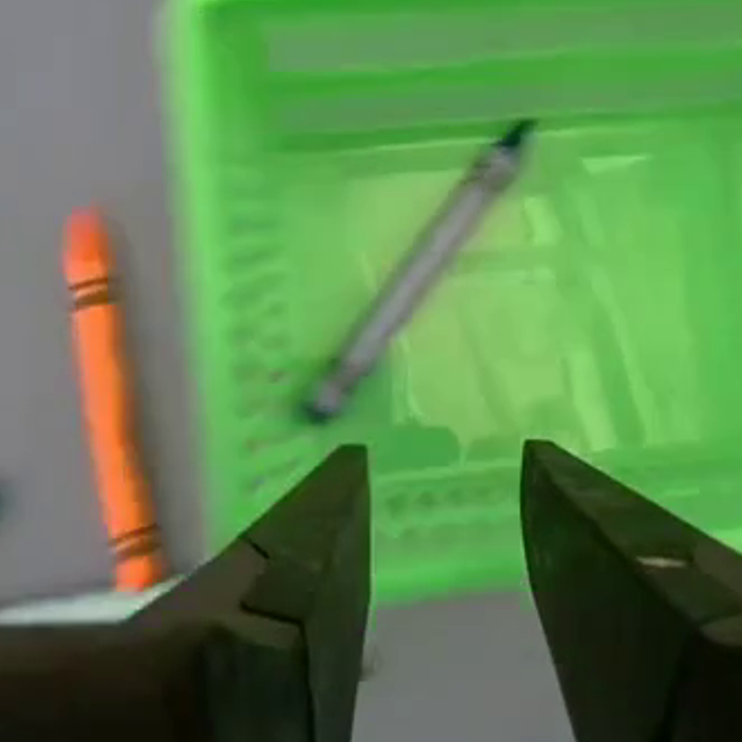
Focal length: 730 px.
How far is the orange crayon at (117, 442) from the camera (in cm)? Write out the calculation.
True span ~ 9.3 cm
Edges: (79, 211), (141, 587)
Span in the image = sqrt((141 - 79)**2 + (587 - 211)**2) = 381 px
Distance = focal length * true span / span in the image = 730 * 9.3 / 381 = 17.8 cm
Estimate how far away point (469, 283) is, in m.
0.185
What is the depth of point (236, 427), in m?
0.124
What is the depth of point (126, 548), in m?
0.173
